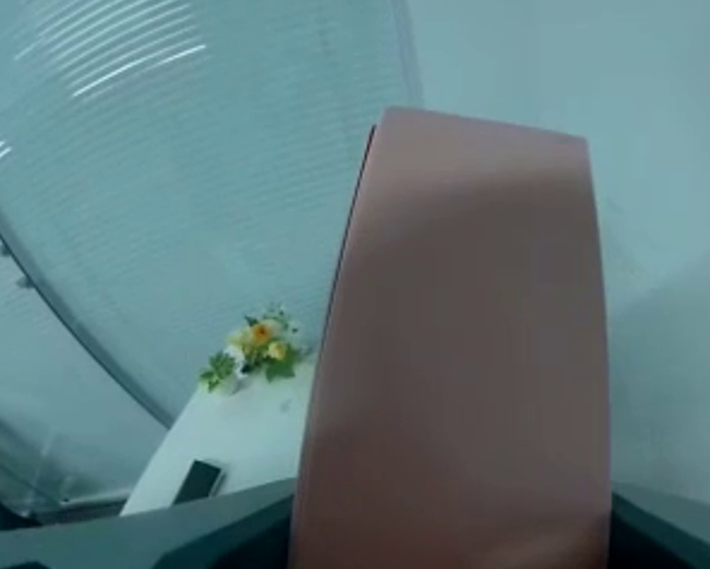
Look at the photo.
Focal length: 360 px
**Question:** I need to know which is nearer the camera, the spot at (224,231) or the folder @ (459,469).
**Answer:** The folder @ (459,469)

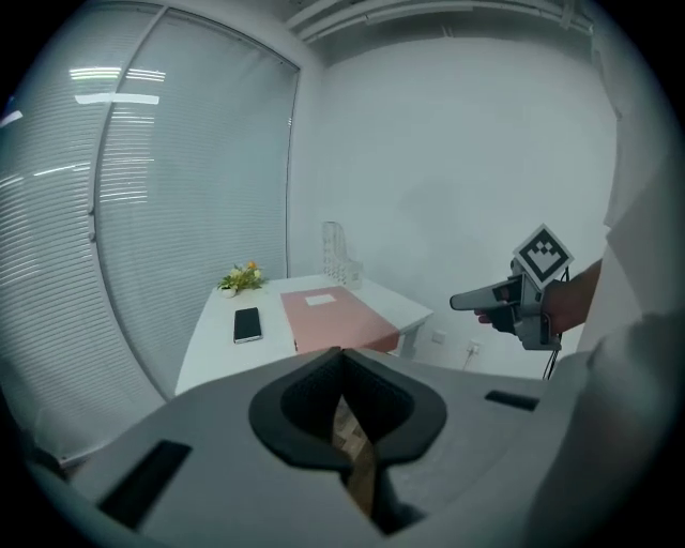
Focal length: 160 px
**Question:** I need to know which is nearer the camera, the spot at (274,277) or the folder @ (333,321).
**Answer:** The folder @ (333,321)

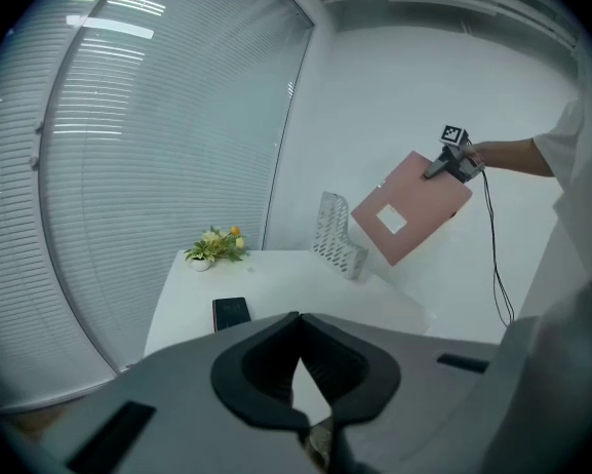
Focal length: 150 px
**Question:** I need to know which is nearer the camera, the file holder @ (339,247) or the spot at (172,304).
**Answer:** The spot at (172,304)

